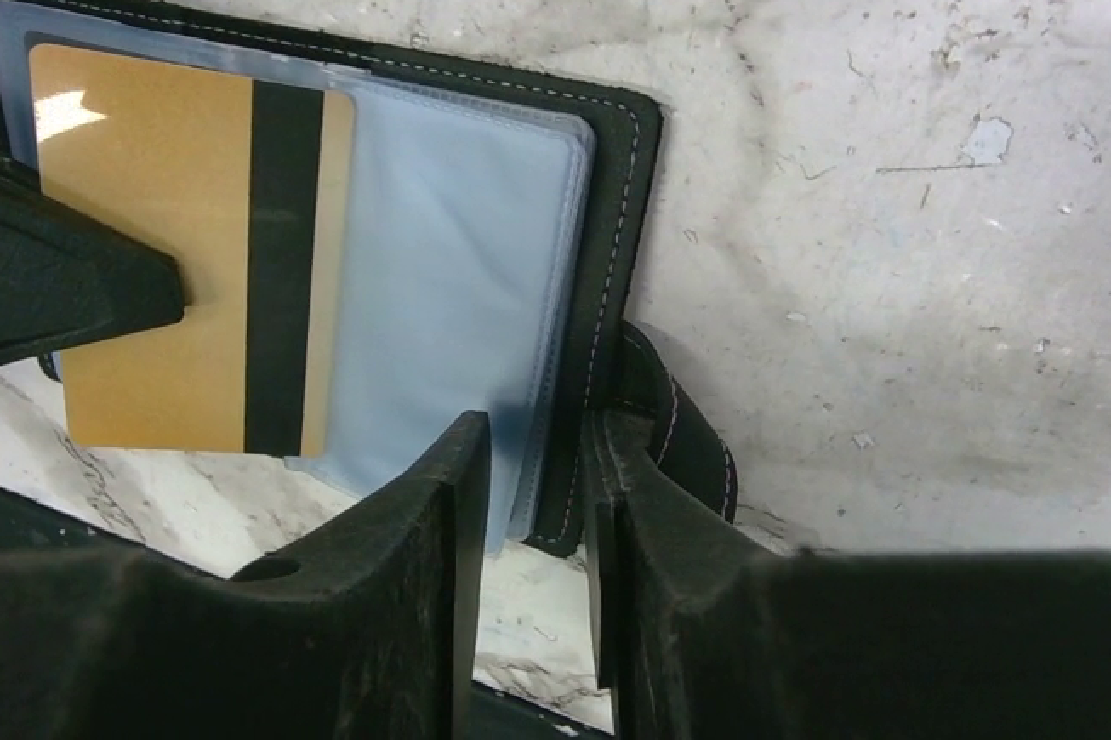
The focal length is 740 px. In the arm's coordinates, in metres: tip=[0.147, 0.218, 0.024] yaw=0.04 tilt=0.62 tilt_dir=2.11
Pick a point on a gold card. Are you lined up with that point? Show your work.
Gold card: pixel (198, 157)
Spot straight below the gripper: (544, 419)
Gap right in the image ≈ -0.064 m
Gap up in the image ≈ 0.053 m
Image right, in the arm's axes = (cos(yaw), sin(yaw)) = (cos(0.04), sin(0.04)) = (0.999, 0.040)
Image up, in the arm's axes = (-sin(yaw), cos(yaw)) = (-0.040, 0.999)
Move = gap right · image right + gap up · image up = -0.064 · (0.999, 0.040) + 0.053 · (-0.040, 0.999) = (-0.066, 0.050) m
New position = tip + move = (0.147, 0.218) + (-0.066, 0.050) = (0.081, 0.268) m
Length of the move = √((-0.066)² + 0.050²) = 0.083 m
Lined up (within 0.02 m)? 0.083 ≥ 0.02, so no
